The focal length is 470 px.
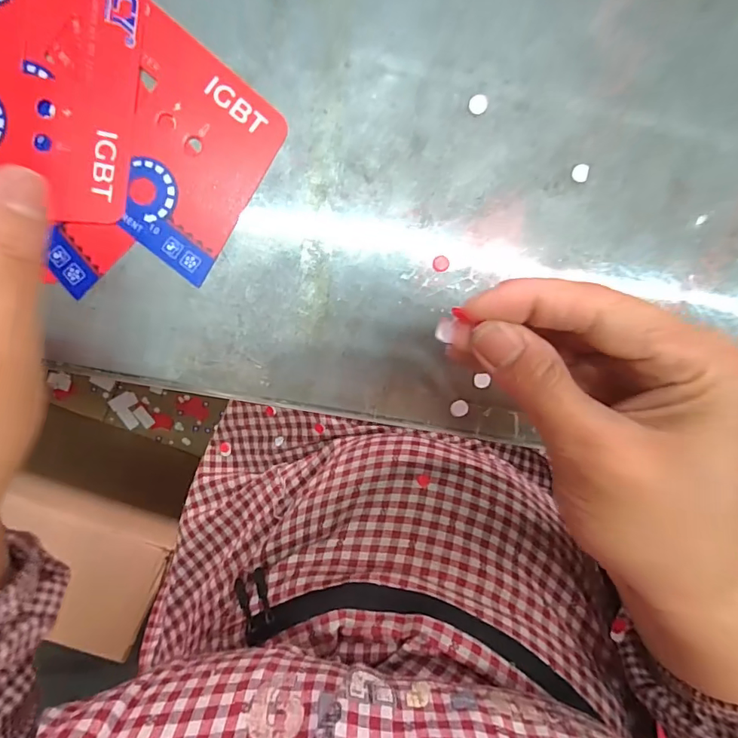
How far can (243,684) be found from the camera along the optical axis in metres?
0.19

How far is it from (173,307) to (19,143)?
0.09m

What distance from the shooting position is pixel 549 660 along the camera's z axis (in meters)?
0.26

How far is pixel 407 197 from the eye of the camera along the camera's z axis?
0.745 feet

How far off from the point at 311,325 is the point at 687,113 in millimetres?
211

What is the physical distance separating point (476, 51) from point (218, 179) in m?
0.13

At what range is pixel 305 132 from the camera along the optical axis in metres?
0.22

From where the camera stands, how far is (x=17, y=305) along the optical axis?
156 mm

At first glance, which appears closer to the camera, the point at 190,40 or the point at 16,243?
the point at 16,243

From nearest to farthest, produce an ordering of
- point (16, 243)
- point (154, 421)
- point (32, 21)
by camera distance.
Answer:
point (16, 243), point (32, 21), point (154, 421)

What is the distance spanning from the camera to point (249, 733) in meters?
0.17

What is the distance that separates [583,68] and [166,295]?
225mm

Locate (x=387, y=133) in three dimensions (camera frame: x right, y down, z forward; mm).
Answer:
(8, -111, 223)

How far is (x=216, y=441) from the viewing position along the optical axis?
0.39 meters

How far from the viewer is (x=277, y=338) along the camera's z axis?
23.3cm

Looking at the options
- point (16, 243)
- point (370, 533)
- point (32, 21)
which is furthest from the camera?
point (370, 533)

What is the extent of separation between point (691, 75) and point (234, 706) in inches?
13.64

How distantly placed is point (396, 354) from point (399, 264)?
44mm

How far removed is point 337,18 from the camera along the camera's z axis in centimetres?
21.6

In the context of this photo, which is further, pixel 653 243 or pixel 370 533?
pixel 370 533

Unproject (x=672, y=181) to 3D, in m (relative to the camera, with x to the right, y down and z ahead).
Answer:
(0.150, -0.093, 0.233)

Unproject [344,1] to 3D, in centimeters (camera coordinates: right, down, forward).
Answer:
(-1.1, -16.7, 21.5)

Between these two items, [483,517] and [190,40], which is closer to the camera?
[190,40]
